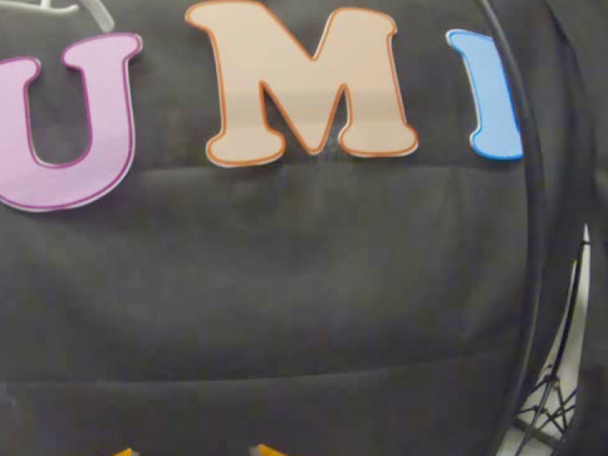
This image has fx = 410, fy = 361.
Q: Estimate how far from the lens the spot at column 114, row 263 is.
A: Approximately 51.4 cm.
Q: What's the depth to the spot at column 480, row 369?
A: Estimated at 73.2 cm.
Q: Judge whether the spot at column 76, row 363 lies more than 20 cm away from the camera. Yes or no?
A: Yes.
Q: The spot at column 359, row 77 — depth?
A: 60.2 cm from the camera.
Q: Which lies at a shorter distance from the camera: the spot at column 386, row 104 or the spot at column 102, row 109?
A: Going with the spot at column 102, row 109.
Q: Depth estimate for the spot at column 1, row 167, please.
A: About 45.8 cm from the camera.
